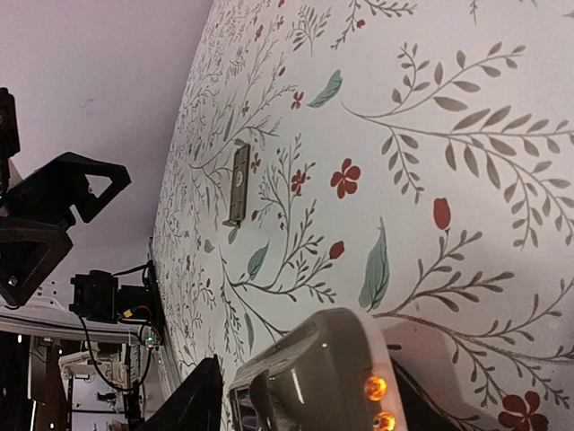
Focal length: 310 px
Query: For this image, determine the depth of the surface at (100,62). Tell me briefly.
Result: The camera is separated from the surface at (100,62) by 20.2in.
Query: Is the surface at (224,359) at less than 18in from the camera?
Result: yep
Query: Is the surface at (422,19) or the surface at (232,355) the nearer one? Answer in a sentence.
Result: Comparing how far the surface at (422,19) and the surface at (232,355) are from the camera, the nearer is the surface at (422,19).
